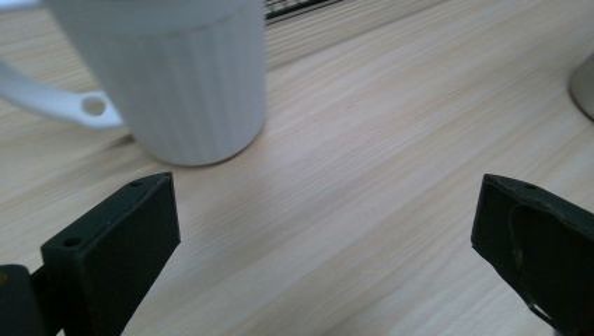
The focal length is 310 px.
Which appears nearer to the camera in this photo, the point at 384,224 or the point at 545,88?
the point at 384,224

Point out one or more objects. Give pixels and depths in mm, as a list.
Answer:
- mug [175, 77]: 122 mm

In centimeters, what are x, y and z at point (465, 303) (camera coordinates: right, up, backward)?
(7.9, -6.3, -14.1)

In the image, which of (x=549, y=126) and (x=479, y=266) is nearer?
(x=479, y=266)

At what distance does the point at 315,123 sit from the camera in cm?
19.6

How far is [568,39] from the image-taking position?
0.260m

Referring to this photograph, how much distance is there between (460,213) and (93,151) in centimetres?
21.4

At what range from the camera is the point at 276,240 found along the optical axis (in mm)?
155

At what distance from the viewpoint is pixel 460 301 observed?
5.57 inches

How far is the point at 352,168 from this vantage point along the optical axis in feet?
0.588

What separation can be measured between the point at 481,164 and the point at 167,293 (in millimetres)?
188

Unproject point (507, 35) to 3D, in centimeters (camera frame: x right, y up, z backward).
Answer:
(18.1, 11.4, -25.9)

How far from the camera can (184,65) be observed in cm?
11.9

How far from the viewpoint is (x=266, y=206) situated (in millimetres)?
164

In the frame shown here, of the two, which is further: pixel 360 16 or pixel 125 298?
pixel 360 16

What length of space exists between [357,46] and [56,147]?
21.8 cm

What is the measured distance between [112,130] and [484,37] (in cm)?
29.6

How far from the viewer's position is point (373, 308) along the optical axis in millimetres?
139
